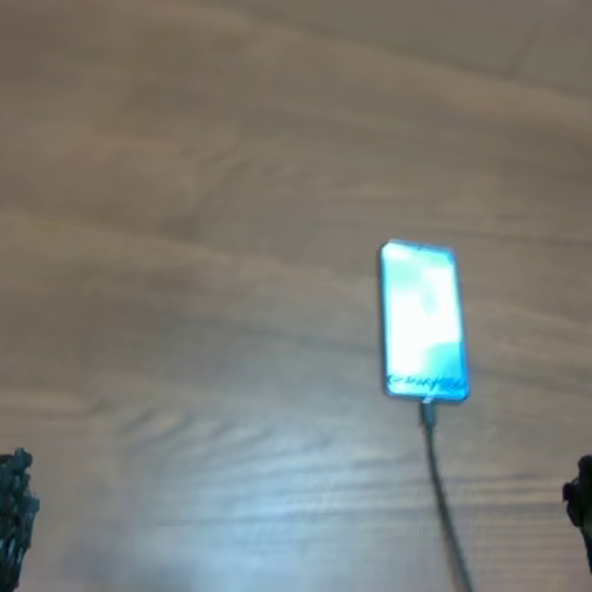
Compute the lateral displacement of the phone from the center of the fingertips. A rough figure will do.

124 mm to the right.

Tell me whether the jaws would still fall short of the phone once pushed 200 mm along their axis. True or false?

True.

